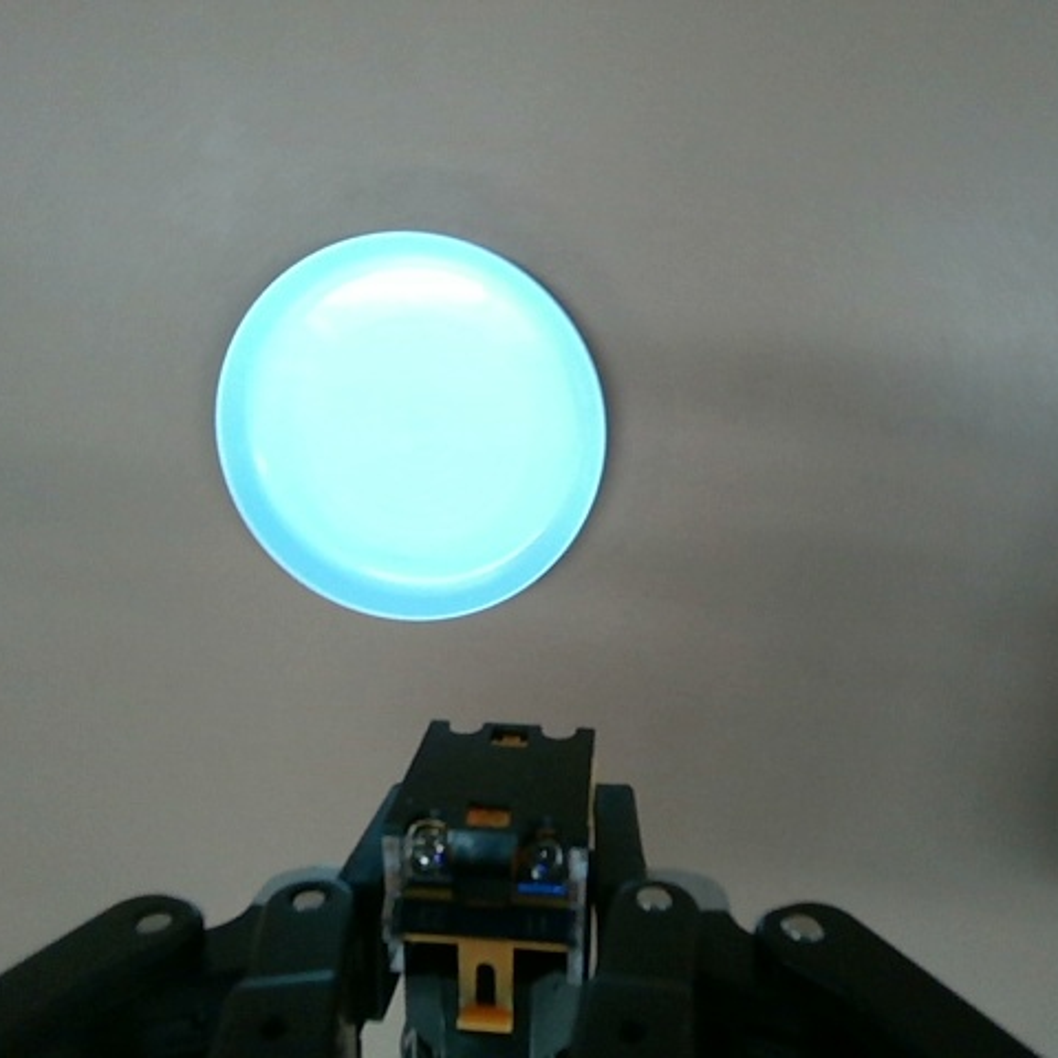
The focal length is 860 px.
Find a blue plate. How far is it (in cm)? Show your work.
Position in the image: (411, 426)
Edges: (217, 426), (607, 426)
Span in the image = 607 - 217 = 390 px
Physical span ≈ 18.9 cm
Depth = focal length × physical span / span in the image = 860 × 18.9 / 390 = 41.7 cm
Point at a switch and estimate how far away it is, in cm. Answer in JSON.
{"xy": [490, 871], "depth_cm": 11.9}
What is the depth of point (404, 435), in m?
0.422
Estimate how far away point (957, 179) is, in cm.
38.8
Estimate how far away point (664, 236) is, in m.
0.399
